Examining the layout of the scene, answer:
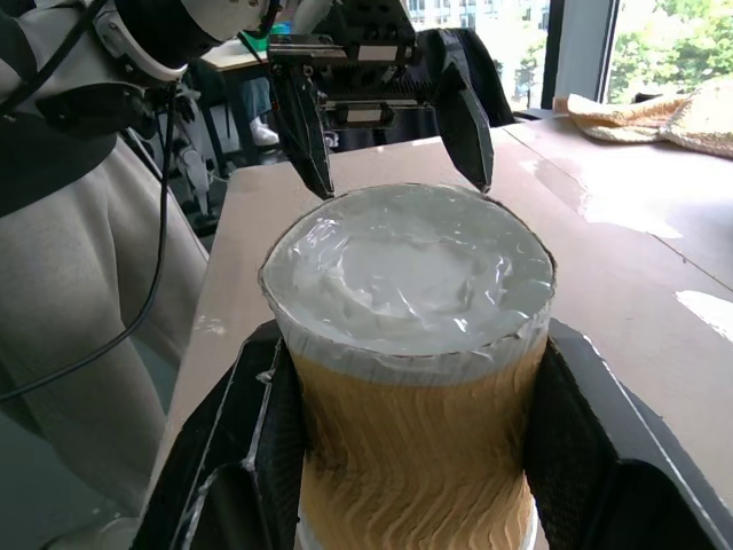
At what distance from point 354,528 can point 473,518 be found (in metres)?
0.02

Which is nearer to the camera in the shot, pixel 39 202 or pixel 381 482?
pixel 381 482

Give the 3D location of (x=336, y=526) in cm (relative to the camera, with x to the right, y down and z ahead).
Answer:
(-0.4, 4.5, 8.0)

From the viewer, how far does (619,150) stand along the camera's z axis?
1.809 ft

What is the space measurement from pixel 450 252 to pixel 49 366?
0.61 meters

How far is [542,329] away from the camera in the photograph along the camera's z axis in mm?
70

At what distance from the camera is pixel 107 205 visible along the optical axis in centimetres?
60.3

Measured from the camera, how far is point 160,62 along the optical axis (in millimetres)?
276

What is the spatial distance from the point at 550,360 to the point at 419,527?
1.39 inches

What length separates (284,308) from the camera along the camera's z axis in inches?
2.81

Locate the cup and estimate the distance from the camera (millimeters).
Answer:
(412, 345), 63 millimeters

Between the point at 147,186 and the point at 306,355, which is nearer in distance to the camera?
the point at 306,355

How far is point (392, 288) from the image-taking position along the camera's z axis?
7.5 centimetres

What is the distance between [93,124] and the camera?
0.29 m

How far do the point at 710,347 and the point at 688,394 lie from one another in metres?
0.05

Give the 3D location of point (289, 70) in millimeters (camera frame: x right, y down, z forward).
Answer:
(-31, -88, 194)

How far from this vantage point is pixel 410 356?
61mm

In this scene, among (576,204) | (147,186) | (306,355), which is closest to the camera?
(306,355)
